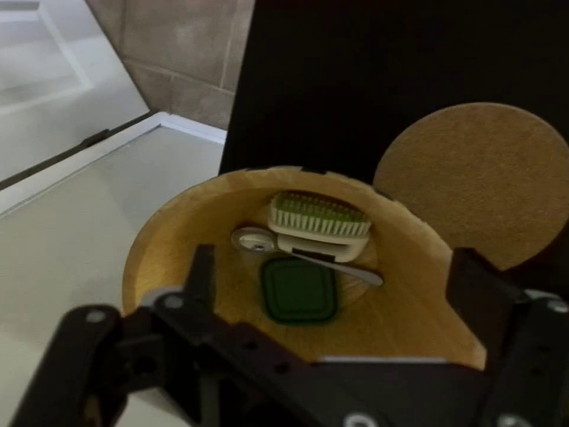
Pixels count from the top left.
How wide does the hand have to open to take the green lid? About 8.3 cm.
